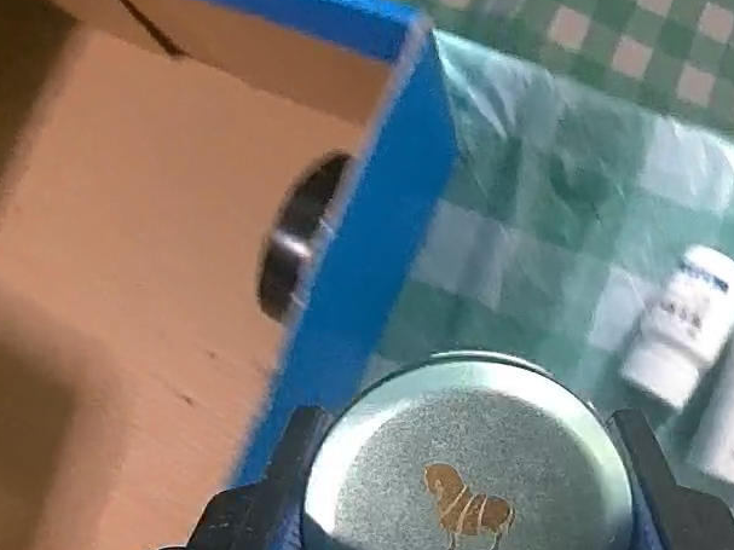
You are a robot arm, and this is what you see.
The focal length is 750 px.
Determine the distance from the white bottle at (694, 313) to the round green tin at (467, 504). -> Roughly 15.8 cm.
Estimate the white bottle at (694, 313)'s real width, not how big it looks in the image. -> Roughly 2.7 cm.
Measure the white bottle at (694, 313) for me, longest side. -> Roughly 5.0 cm.
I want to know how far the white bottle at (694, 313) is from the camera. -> Roughly 22.6 cm.
